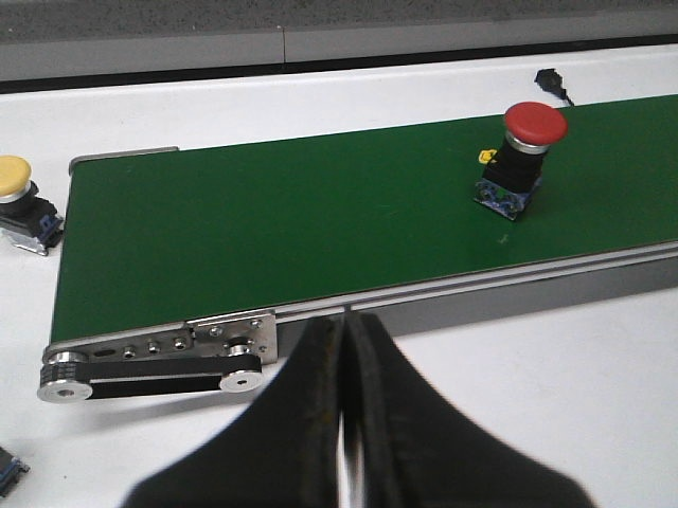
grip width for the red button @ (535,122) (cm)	3.6
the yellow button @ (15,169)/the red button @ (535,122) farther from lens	yellow button
